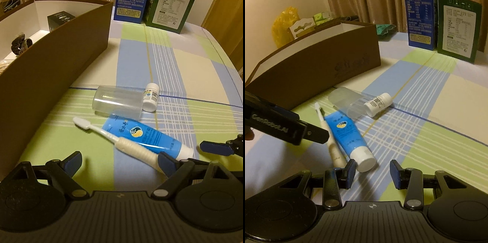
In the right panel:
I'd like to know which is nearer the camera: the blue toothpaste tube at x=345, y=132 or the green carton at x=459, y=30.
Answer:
The blue toothpaste tube
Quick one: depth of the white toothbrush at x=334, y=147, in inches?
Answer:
7.3 in
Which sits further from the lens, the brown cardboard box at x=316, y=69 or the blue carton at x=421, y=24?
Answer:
The blue carton
